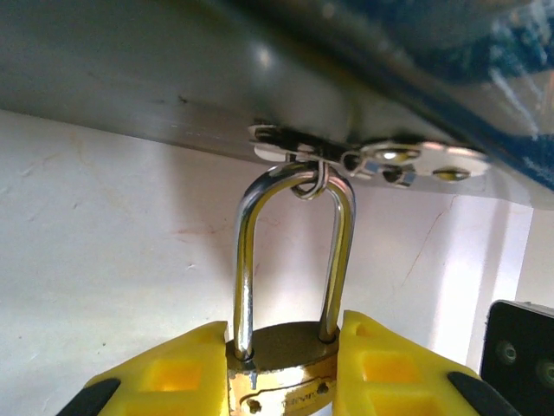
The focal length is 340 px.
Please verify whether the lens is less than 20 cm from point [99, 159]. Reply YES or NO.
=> YES.
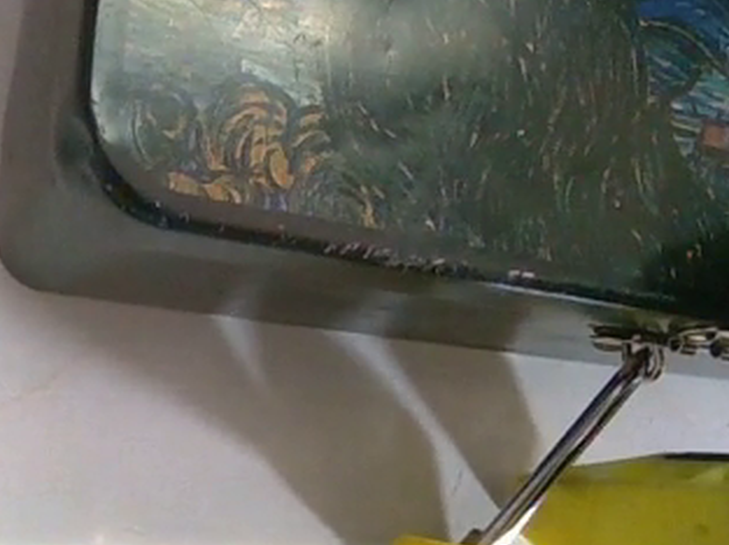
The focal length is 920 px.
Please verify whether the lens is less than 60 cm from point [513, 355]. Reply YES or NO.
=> YES.
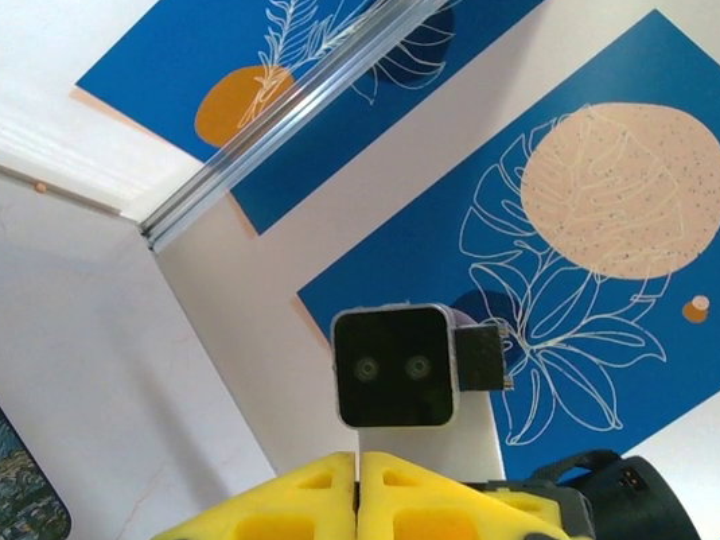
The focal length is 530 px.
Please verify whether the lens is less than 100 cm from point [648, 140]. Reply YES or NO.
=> YES.
